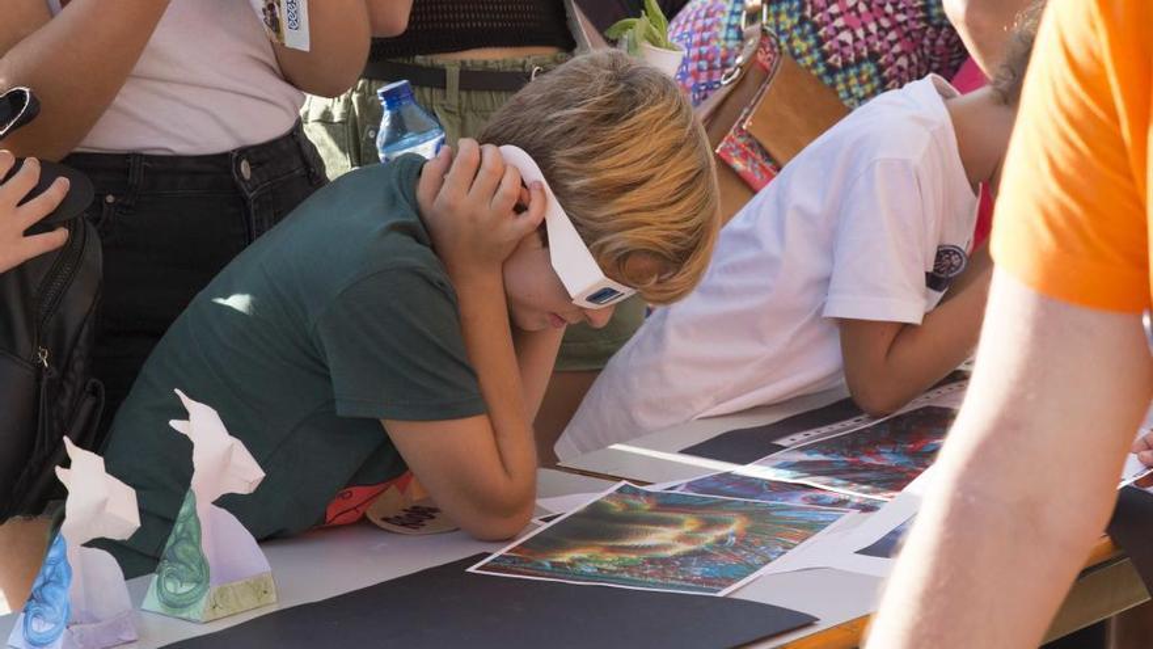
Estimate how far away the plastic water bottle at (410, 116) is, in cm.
519.9
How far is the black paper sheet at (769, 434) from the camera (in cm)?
517.3
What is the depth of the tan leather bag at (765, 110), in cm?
567.1
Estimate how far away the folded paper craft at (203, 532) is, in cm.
459.4
